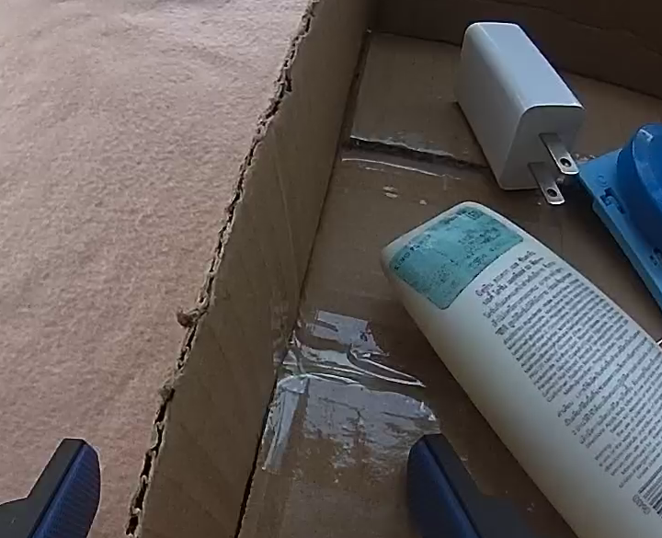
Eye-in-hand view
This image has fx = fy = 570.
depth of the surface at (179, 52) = 23 centimetres.
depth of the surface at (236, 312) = 10 centimetres.
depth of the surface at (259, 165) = 10 centimetres.
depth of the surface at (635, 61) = 22 centimetres.
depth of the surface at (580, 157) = 19 centimetres.
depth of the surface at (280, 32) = 24 centimetres.
